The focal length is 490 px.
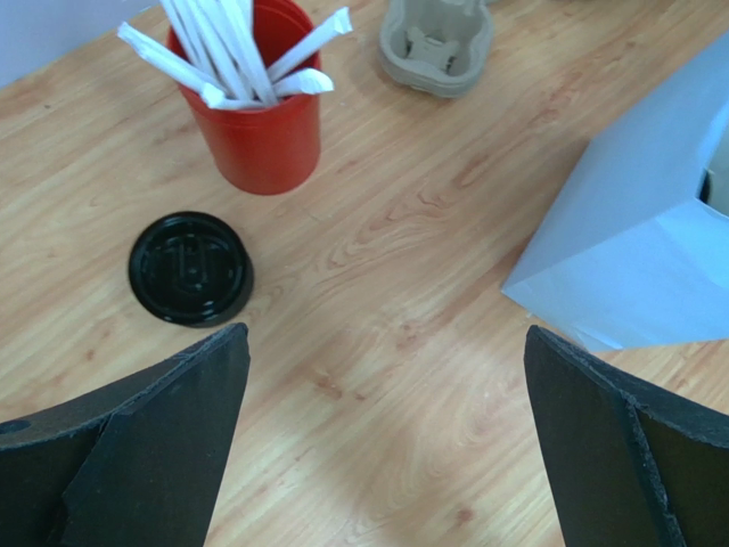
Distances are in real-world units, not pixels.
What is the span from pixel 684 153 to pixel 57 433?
303 millimetres

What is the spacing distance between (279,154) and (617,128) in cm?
30.2

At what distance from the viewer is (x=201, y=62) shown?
373 millimetres

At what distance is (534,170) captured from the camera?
0.52 m

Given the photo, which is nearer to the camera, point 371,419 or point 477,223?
point 371,419

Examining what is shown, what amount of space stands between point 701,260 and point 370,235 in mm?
289

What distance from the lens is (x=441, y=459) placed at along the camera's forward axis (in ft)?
1.46

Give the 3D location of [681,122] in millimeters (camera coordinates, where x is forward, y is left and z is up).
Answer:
(289, -194, 92)

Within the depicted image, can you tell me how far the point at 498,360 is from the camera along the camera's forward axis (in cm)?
47.0

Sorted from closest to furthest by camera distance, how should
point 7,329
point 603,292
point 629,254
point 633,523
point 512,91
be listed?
point 633,523 → point 629,254 → point 603,292 → point 7,329 → point 512,91

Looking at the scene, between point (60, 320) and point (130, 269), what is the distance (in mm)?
125

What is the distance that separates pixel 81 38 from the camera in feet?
1.64

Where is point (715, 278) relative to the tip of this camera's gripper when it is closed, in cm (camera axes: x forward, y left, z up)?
(12.3, -19.7, 1.7)

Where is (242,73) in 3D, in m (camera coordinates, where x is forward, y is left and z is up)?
(0.397, 0.097, 0.159)

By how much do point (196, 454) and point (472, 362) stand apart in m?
0.39

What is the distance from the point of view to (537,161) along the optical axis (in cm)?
51.9

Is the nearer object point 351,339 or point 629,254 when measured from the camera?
point 629,254

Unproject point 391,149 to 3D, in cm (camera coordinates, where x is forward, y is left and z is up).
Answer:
(50.8, -2.8, 12.7)

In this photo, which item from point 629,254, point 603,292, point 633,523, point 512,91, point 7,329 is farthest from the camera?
point 512,91

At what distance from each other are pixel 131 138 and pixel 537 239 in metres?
0.41

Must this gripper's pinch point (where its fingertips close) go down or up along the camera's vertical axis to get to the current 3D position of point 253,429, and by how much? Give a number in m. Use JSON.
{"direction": "down", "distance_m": 0.118}

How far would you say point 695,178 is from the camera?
0.24 meters

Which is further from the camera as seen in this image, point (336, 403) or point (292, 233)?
point (292, 233)

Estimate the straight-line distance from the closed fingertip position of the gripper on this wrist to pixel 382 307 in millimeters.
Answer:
323

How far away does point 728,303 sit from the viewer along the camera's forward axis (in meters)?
0.28

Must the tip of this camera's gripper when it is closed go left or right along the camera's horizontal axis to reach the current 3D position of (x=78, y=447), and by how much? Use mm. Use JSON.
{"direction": "left", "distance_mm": 46}

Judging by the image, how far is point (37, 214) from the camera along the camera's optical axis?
466mm
